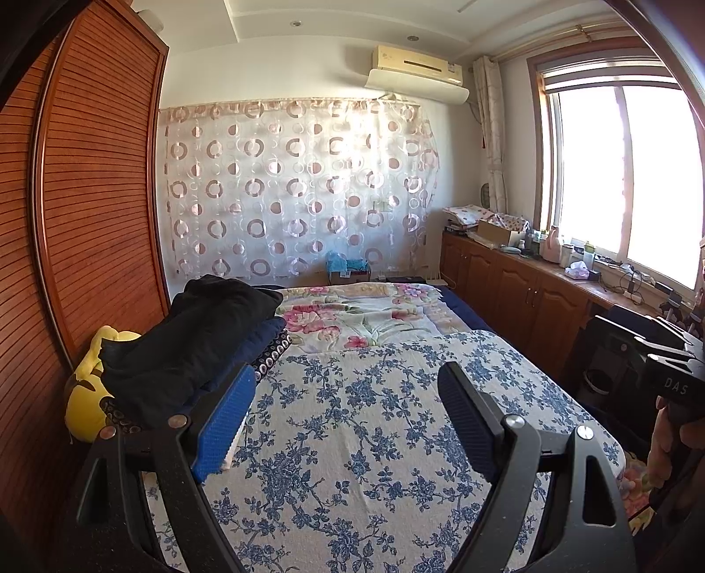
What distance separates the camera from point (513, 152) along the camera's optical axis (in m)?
1.699

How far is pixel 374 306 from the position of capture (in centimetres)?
134.9

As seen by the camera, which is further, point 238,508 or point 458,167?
point 458,167

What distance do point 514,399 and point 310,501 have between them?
1.154 ft

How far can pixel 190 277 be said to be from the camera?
1.992 m

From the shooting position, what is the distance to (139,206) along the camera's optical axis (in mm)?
850

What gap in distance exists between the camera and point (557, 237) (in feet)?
4.382

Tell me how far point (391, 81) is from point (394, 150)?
0.597 m

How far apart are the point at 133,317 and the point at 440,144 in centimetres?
246.8

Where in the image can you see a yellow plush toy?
[88,388]

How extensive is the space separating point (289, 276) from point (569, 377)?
2143 millimetres

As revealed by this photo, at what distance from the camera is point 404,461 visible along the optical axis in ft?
0.934

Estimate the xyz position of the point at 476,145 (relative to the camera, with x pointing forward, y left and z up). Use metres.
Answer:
(2.043, -1.221, 1.409)

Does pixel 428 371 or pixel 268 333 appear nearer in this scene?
pixel 268 333

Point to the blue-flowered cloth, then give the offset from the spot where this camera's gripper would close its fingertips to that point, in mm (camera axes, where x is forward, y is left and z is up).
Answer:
[375, 419], offset (222, -41, -139)

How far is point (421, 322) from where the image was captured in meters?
1.195

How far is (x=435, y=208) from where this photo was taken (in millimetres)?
2197

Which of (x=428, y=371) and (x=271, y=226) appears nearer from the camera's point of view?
(x=428, y=371)

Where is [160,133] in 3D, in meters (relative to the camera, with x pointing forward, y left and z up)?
(1.503, 1.496, 1.312)
